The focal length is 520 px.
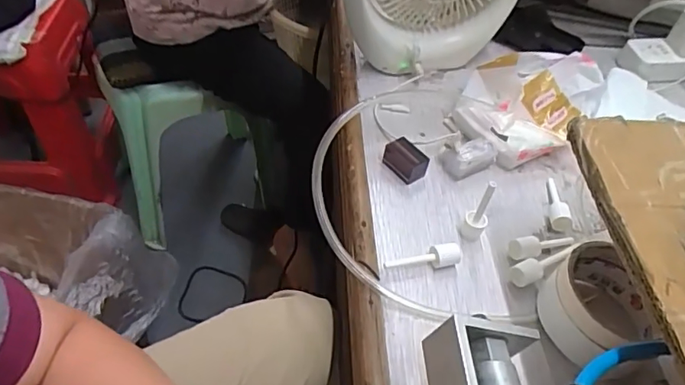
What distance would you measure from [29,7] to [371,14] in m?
0.887

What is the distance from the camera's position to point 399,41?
0.575 metres

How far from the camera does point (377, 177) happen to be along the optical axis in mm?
497

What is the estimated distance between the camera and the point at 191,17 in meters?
0.855

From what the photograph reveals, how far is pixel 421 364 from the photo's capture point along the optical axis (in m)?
0.379

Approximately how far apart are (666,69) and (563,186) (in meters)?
0.253

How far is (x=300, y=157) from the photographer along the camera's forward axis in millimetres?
1124

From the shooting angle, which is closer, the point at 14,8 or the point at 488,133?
the point at 488,133

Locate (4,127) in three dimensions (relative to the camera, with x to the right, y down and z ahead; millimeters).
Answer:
(-843, -163, 1295)

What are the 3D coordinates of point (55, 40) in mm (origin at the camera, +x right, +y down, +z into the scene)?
(-585, -309, 1056)

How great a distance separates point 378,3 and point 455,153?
19.3 cm

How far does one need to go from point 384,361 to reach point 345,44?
15.50 inches

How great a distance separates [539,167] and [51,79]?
3.175ft

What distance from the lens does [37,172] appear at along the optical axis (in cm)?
119.0

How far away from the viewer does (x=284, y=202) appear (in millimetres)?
1267

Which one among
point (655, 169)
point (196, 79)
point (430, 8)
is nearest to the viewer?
point (655, 169)

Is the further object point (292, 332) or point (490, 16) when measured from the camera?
point (490, 16)

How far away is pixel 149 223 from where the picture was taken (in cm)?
118.0

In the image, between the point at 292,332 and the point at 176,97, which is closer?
the point at 292,332

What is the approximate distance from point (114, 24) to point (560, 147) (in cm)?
89.5

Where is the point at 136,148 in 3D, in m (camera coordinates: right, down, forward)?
(-0.434, -0.093, 1.091)

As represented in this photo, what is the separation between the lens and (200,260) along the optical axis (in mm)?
1219

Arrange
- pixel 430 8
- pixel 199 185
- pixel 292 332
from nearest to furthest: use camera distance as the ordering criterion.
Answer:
pixel 292 332 < pixel 430 8 < pixel 199 185
